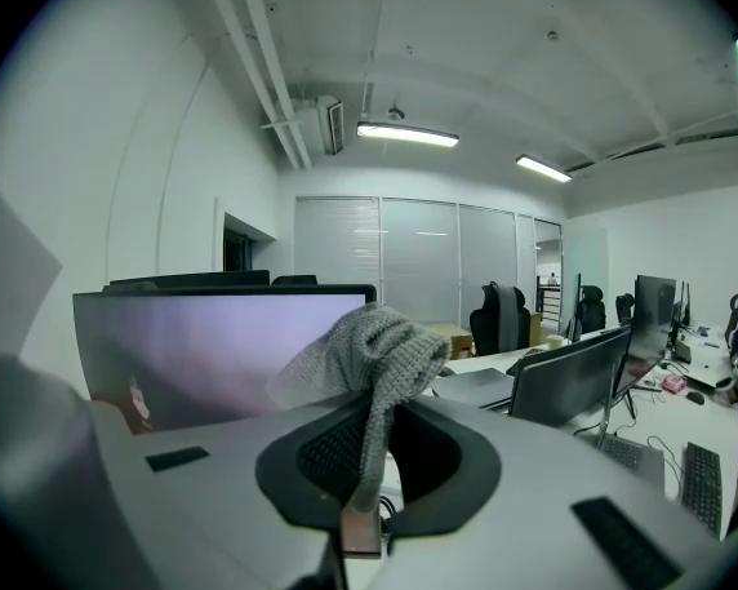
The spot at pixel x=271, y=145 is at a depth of 7 feet.
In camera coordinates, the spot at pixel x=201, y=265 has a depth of 4 feet.
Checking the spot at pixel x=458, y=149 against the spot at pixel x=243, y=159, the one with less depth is the spot at pixel x=243, y=159.
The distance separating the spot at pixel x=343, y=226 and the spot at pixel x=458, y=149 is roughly 8 feet.
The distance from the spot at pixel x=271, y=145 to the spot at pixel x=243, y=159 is 3 feet.
